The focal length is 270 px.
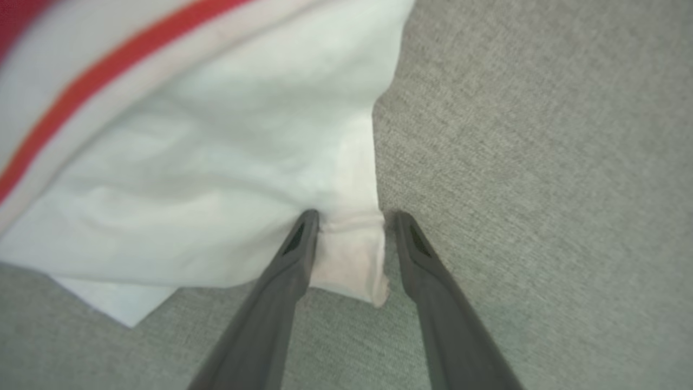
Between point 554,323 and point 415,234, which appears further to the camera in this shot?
point 554,323

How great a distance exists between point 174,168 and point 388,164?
0.071 metres

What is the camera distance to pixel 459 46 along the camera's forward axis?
0.085m

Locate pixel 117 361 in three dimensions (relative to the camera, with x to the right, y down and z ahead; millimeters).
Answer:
(-91, 67, 102)

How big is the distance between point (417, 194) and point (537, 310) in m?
0.073

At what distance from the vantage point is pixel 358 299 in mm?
100

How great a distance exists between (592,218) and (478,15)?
0.288ft

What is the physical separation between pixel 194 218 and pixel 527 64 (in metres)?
0.126

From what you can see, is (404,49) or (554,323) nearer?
(404,49)

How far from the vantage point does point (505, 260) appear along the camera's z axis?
3.98 inches

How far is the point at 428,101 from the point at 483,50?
0.025 meters

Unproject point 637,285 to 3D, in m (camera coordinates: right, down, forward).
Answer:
(0.129, 0.040, 0.111)

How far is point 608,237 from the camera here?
104 mm

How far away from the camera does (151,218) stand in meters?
0.090

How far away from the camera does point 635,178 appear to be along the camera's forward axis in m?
0.100

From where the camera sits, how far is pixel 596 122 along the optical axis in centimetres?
9.4

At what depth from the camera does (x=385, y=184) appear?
9.2 cm

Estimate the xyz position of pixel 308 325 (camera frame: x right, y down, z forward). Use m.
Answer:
(-0.014, 0.050, 0.101)

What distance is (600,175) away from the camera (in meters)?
0.098

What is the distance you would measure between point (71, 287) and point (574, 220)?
19.1 cm
